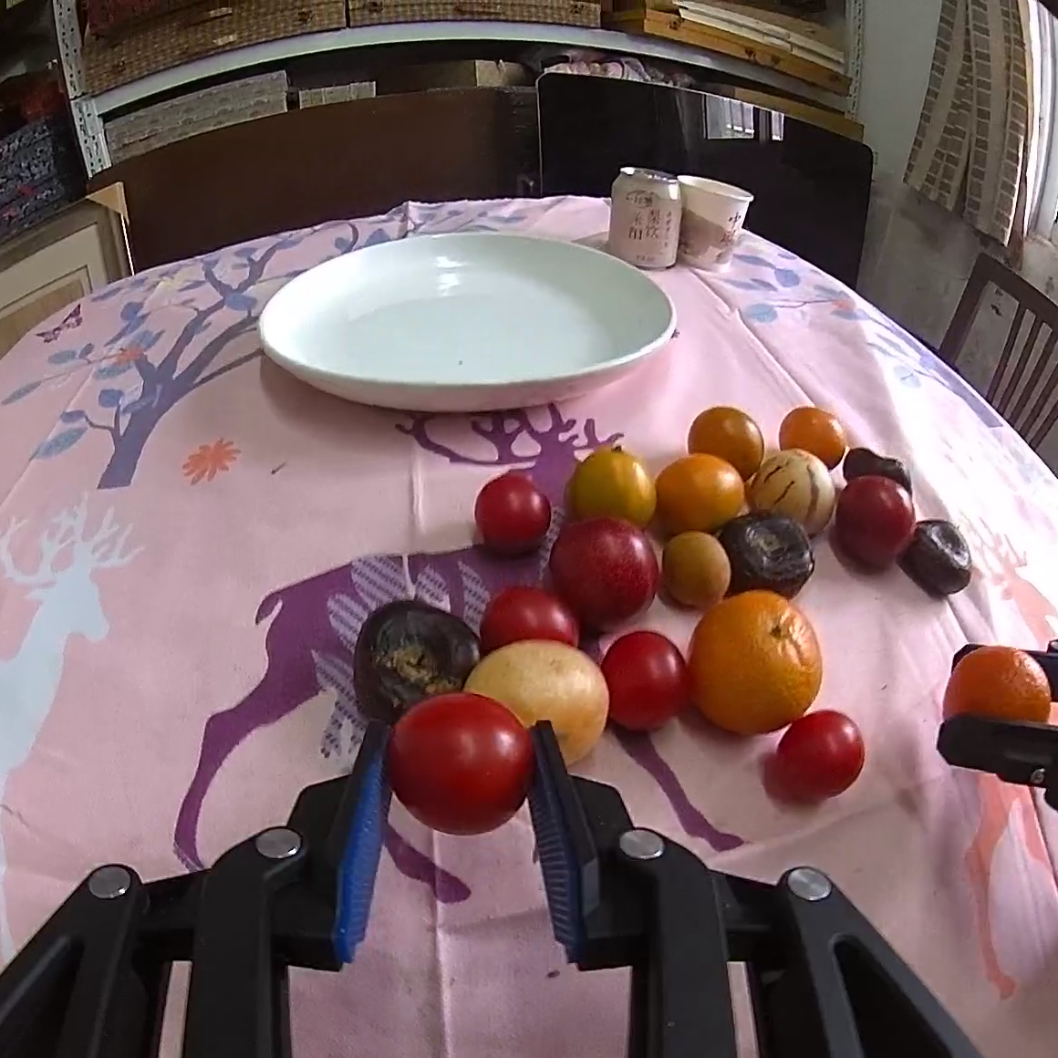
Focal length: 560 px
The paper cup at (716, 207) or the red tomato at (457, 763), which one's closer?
the red tomato
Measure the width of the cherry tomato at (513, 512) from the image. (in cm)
roughly 2.9 cm
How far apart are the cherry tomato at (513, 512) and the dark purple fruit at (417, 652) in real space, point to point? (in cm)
roughly 6.7 cm
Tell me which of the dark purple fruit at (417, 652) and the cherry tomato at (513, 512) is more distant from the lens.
the cherry tomato
